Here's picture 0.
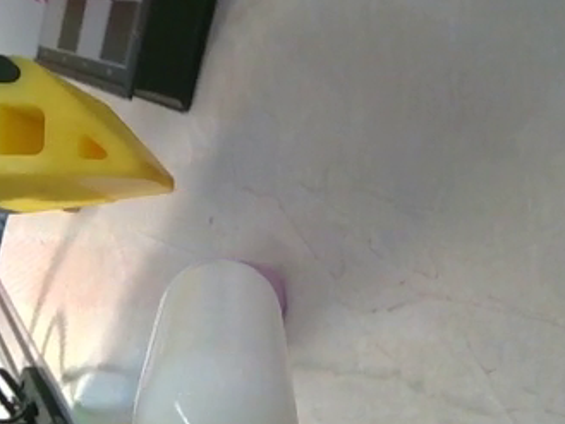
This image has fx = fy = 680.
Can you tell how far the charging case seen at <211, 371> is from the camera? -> 8.1 cm
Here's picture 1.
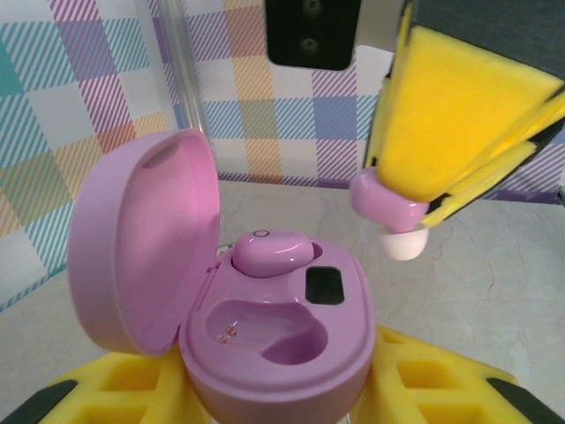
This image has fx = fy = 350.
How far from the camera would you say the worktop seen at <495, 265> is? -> 43.5 cm
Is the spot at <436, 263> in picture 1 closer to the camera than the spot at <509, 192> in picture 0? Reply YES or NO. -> NO
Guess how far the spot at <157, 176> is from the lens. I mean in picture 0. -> 13.7 cm
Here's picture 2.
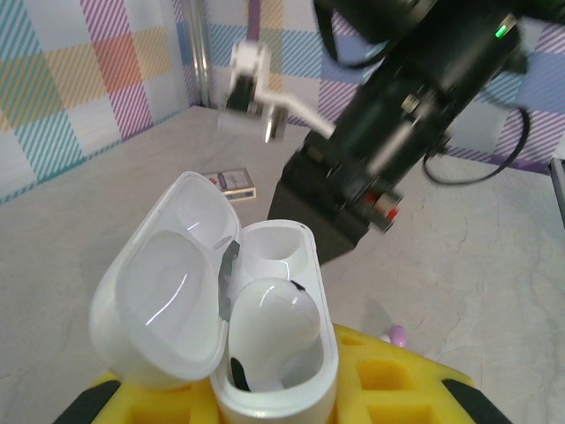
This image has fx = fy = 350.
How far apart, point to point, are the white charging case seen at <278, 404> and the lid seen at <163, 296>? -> 2.3 cm
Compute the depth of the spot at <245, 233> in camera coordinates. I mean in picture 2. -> 9.1 cm
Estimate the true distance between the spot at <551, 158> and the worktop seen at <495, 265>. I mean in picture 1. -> 28.8 cm
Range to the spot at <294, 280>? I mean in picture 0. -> 33.1 cm
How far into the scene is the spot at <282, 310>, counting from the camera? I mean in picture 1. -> 7.3 cm
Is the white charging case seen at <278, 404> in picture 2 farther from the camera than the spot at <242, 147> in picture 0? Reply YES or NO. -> NO
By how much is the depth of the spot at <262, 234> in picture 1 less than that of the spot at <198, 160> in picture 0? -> 31.7 cm
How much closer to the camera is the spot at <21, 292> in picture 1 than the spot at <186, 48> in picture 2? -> 26.3 cm
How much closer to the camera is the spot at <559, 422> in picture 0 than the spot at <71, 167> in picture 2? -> 37.0 cm
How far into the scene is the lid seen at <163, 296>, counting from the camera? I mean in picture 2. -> 5.3 cm
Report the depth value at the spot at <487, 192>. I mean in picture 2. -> 51.1 cm
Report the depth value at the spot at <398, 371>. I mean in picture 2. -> 6.6 cm
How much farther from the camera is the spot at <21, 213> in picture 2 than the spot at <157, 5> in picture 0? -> 8.1 cm
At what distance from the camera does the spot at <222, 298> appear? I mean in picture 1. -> 7.5 cm
